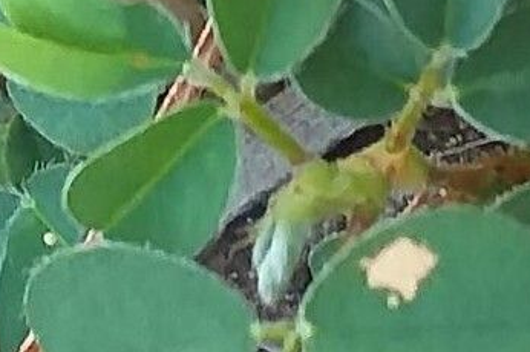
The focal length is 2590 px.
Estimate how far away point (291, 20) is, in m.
0.132
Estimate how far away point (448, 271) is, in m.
0.125
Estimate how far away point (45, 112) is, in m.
0.155
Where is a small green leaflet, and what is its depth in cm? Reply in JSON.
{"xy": [132, 331], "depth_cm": 13.0}
